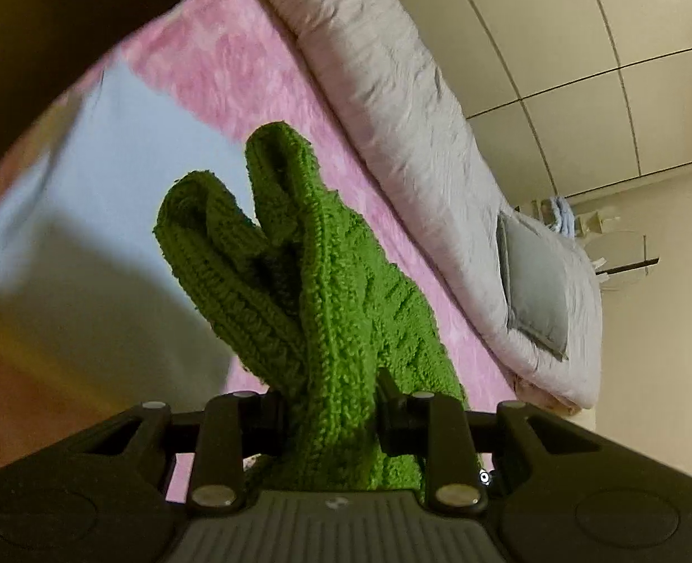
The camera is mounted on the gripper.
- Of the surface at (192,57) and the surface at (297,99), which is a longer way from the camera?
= surface at (297,99)
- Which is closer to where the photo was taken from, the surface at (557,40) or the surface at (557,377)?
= surface at (557,377)
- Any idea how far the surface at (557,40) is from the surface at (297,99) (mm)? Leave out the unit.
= 1800
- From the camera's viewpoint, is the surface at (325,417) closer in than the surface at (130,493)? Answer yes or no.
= No
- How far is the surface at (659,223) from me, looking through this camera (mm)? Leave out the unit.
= 2051
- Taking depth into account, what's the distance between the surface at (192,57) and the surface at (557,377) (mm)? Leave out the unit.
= 1513
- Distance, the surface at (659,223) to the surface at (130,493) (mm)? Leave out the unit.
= 2851
